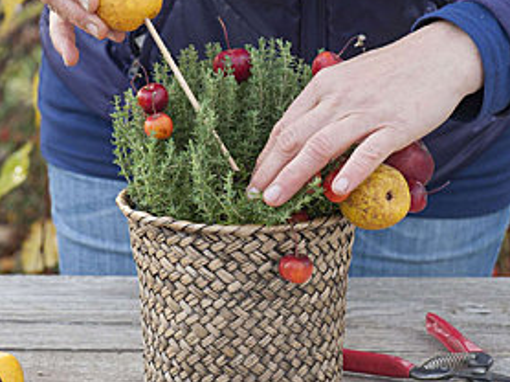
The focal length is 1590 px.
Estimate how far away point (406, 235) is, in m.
1.72
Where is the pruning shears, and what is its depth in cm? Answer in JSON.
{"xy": [441, 364], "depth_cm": 139.7}
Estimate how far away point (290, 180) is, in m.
1.24
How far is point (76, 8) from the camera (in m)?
1.33
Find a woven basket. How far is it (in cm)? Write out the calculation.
Pixel: (239, 314)
Endpoints: (138, 278), (340, 351)
Apparent size = sqrt((340 - 138)^2 + (351 - 278)^2) = 215 px
Actual size: about 17.7 cm
Distance from the camera = focal length * actual size / apparent size = 1590 * 17.7 / 215 = 130.9 cm
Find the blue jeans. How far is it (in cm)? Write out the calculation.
Pixel: (371, 250)
Endpoints: (55, 221), (496, 250)
Apparent size = sqrt((496 - 55)^2 + (250 - 221)^2) = 442 px
Actual size: about 48.3 cm
Distance from the camera = focal length * actual size / apparent size = 1590 * 48.3 / 442 = 173.7 cm
